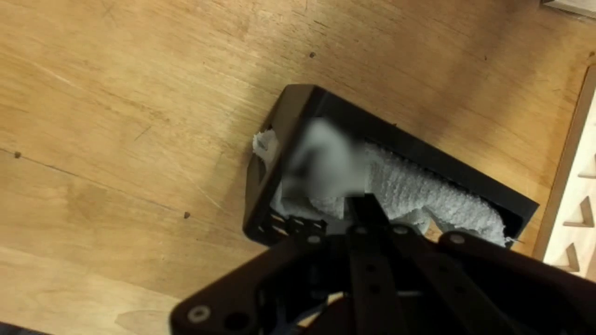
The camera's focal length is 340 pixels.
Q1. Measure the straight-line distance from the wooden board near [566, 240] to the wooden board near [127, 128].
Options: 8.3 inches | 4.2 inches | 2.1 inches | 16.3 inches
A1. 16.3 inches

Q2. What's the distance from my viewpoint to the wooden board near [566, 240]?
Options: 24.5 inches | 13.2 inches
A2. 13.2 inches

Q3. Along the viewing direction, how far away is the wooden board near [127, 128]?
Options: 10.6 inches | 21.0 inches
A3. 10.6 inches

